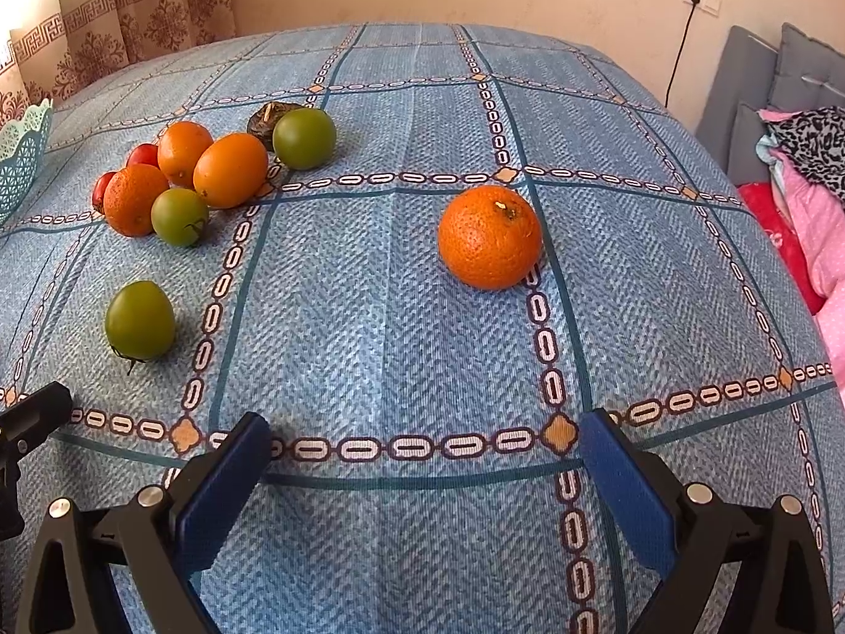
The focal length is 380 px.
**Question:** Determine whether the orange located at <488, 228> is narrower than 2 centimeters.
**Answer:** no

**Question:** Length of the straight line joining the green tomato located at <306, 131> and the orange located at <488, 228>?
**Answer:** 11.5 centimeters

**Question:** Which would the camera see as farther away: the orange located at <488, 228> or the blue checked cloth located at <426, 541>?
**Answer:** the orange

